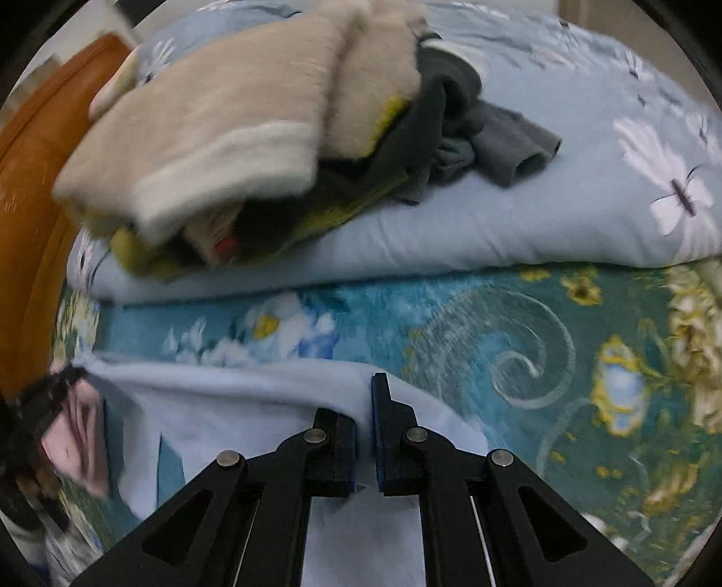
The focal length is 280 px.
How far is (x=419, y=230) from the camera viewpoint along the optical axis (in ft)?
0.642

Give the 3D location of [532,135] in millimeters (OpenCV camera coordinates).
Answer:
(147, -149, 169)

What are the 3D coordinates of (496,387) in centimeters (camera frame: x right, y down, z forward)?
(10.3, 5.8, 18.6)

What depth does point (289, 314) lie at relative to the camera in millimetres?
244

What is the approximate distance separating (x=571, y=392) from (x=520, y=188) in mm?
165

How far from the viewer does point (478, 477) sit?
0.206 ft

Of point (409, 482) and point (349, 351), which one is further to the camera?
point (349, 351)

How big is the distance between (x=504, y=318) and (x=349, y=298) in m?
0.129

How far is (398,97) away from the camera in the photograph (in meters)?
0.141

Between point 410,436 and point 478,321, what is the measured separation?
15.1 cm

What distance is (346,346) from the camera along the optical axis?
224mm

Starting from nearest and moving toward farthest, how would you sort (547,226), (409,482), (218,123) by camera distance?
(409,482)
(218,123)
(547,226)

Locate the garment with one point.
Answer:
(235, 415)

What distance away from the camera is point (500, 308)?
0.203 meters

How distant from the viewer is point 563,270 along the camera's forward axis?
193 millimetres

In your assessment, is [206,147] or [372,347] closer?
[206,147]

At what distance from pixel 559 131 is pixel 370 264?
0.243 meters

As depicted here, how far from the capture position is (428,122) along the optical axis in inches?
5.83
